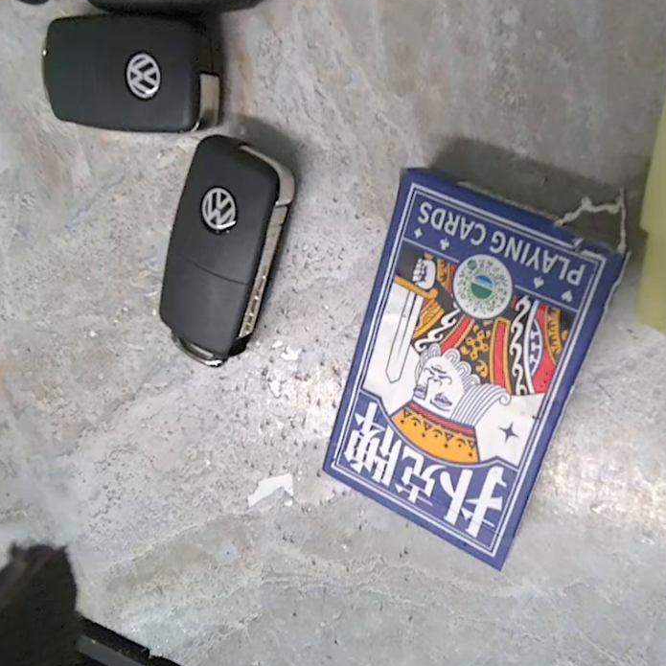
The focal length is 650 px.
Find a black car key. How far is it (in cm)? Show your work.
Location: (240, 186)
Opposite edges: (190, 355), (251, 147)
Size in pixels = sqrt((251 - 190)^2 + (355 - 147)^2) = 217 px
Actual size: about 6.6 cm
Depth = focal length * actual size / size in pixels = 650 * 6.6 / 217 = 19.8 cm
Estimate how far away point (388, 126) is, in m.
0.195
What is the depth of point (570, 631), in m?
0.189
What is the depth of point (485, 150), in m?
0.185
